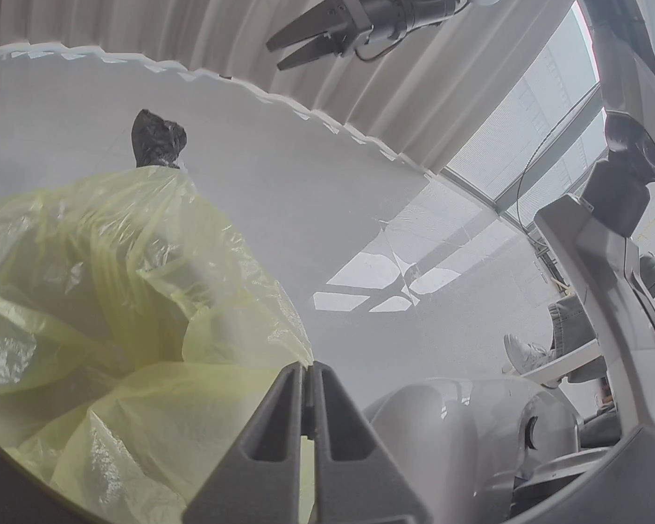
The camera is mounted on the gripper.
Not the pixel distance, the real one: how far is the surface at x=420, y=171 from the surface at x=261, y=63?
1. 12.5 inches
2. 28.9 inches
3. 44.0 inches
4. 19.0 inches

3.

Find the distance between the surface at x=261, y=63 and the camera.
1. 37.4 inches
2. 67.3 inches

1.

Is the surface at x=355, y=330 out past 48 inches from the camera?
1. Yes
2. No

2.

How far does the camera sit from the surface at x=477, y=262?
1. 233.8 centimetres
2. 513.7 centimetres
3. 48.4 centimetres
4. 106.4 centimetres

4.

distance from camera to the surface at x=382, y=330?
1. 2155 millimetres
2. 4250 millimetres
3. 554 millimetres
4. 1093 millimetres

3.

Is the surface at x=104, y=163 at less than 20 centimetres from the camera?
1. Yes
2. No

2.

